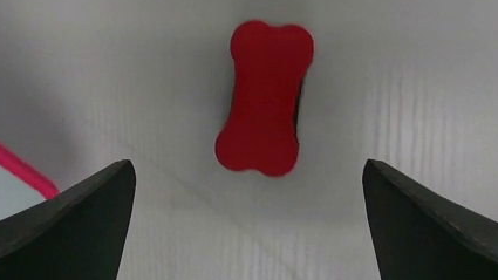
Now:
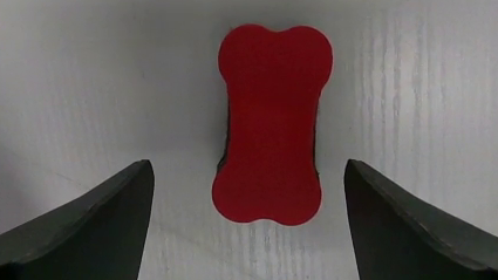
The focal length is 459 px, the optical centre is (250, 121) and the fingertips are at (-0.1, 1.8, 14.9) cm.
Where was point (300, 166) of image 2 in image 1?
[284, 129]
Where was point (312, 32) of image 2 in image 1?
[300, 30]
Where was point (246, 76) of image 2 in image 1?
[249, 58]
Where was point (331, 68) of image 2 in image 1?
[312, 57]
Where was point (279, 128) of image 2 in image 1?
[270, 97]
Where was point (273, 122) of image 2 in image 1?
[266, 92]
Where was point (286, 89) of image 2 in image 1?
[278, 69]
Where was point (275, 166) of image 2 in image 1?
[265, 127]
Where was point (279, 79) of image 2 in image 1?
[273, 60]
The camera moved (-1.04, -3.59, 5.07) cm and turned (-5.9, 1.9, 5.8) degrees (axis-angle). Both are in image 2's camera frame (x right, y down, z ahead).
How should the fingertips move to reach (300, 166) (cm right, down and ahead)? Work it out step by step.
Same point in image 1: (284, 129)
Lens distortion: small
With the camera's turn undone = (284, 129) rotated by (5.9, -1.9, -5.8) degrees = (267, 79)
Disparity in y = 79 − 166 = -87 px
Pixels from centre = 79 − 121 = -42 px
Depth = (focal length × move down − pixels from centre × move ahead) / disparity = (459 × (-3.59) − (-42) × 5.07) / (-87) = (-1647.81 − (-212.94)) / (-87) = -1434.87 / (-87) = 16.5 cm
Right of the camera = (x − centre x) × depth / focal length = (300 − 250) × 16.5 / 459 = 1.8 cm
Down from the camera = (y − centre y) × depth / focal length = (166 − 121) × 16.5 / 459 = 1.6 cm
From the fingertips = (right, down, depth) − fingertips = (1.8, 1.6, 16.5) − (-0.1, 1.8, 14.9) = (1.9, -0.2, 1.6) cm
Between the fingers? maybe
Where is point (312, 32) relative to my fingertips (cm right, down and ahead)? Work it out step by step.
Same point in image 1: (300, 30)
Lens distortion: small
With the camera's turn undone = (300, 30) rotated by (5.9, -1.9, -5.8) degrees = (274, -24)
Disparity in y = -24 − 32 = -56 px
Pixels from centre = -24 − 121 = -145 px
Depth = (focal length × move down − pixels from centre × move ahead) / disparity = (459 × (-3.59) − (-145) × 5.07) / (-56) = (-1647.81 − (-735.15)) / (-56) = -912.66 / (-56) = 16.3 cm
Right of the camera = (x − centre x) × depth / focal length = (312 − 250) × 16.3 / 459 = 2.2 cm
Down from the camera = (y − centre y) × depth / focal length = (32 − 121) × 16.3 / 459 = -3.2 cm
From the fingertips = (right, down, depth) − fingertips = (2.2, -3.2, 16.3) − (-0.1, 1.8, 14.9) = (2.3, -5.0, 1.4) cm
Between the fingers? no
